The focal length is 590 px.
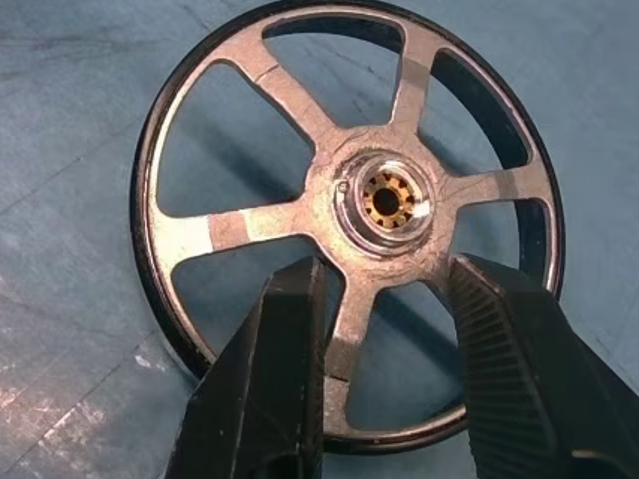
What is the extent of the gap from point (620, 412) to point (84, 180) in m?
0.10

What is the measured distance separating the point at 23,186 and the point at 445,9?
0.418ft

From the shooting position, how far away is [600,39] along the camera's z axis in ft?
0.62

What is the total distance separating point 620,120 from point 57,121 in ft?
0.51

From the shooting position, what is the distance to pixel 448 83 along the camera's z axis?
4.83 inches

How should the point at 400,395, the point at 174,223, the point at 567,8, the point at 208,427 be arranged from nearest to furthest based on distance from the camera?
the point at 208,427 < the point at 174,223 < the point at 400,395 < the point at 567,8

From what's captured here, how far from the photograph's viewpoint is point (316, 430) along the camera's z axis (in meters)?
0.07

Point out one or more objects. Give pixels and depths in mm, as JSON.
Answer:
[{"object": "spoked rotor", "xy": [350, 214], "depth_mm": 101}]

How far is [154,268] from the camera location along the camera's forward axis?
0.318 feet

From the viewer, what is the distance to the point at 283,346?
0.241 ft

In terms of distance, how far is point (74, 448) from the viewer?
0.10m

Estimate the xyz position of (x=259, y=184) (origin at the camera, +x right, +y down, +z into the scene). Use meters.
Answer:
(-0.013, -0.012, 0.131)

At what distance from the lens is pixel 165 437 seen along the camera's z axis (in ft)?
0.35

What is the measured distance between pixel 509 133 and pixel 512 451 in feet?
0.23

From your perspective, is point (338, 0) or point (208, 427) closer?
point (208, 427)

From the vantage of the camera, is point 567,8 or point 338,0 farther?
point 567,8

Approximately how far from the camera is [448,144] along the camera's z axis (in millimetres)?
151

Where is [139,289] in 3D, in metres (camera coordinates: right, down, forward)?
(-0.035, 0.010, 0.114)
